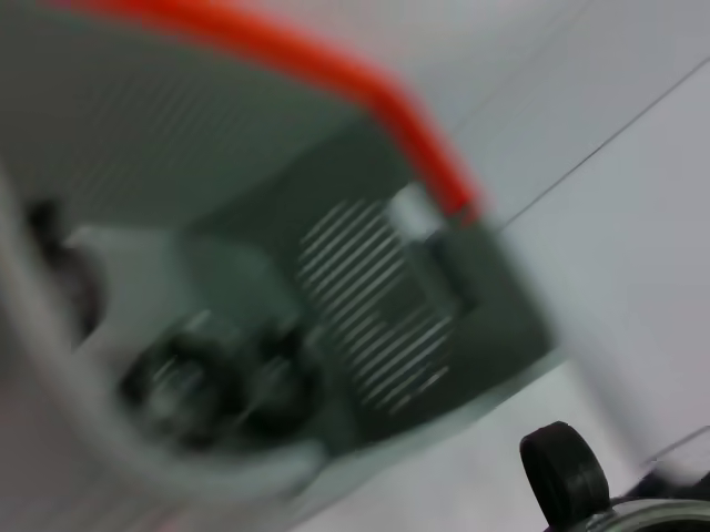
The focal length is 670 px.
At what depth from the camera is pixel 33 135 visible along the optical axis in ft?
1.28

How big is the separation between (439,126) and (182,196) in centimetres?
28.7

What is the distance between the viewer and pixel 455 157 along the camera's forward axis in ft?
2.48

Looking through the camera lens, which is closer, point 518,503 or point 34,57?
point 34,57

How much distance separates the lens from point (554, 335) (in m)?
0.47

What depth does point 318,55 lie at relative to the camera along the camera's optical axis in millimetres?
459

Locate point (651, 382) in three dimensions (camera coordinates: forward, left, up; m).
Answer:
(0.940, -0.419, -0.155)

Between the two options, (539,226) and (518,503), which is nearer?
(518,503)

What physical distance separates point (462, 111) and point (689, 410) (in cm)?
54.2

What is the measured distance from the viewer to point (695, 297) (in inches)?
35.72

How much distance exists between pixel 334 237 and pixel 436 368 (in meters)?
0.14

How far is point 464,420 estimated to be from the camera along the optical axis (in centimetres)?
40.6

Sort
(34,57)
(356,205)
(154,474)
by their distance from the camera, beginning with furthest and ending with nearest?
(356,205)
(34,57)
(154,474)

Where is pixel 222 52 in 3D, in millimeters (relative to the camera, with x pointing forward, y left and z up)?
(413, 76, 133)

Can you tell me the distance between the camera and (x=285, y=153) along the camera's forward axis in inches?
20.98

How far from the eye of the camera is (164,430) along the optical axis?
0.42 m

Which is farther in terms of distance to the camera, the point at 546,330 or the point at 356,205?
the point at 356,205

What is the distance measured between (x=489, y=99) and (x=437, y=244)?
23.7 centimetres

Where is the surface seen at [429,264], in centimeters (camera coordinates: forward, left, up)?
(52.3, -6.4, 0.5)

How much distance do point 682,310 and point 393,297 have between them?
558mm

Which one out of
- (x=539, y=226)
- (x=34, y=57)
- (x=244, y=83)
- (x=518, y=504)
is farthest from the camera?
(x=539, y=226)

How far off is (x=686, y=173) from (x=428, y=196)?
1.816 feet

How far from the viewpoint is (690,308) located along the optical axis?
2.987ft
